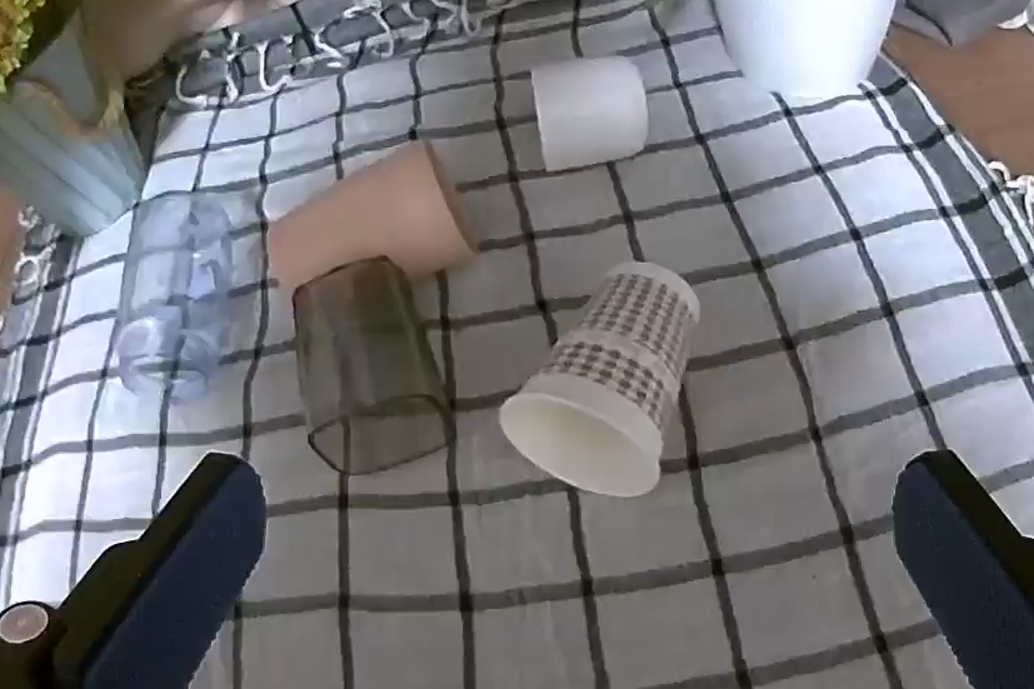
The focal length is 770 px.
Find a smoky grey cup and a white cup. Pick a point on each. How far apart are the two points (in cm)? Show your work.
Smoky grey cup: pixel (368, 368), depth ~ 34.9 cm
White cup: pixel (589, 114), depth ~ 44.9 cm
Offset across the image ~ 17.0 cm
Depth offset = 44.9 - 34.9 = 10.0 cm
Straight-line distance = sqrt(offset across the image**2 + depth offset**2) = sqrt(17.0**2 + 10.0**2) = 19.7 cm
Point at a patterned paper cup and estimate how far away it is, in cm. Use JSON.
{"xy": [605, 380], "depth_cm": 31.5}
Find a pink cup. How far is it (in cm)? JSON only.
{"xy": [380, 224], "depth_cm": 40.4}
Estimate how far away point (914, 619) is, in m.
0.282
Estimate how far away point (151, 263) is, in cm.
45.9
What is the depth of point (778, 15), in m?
0.452
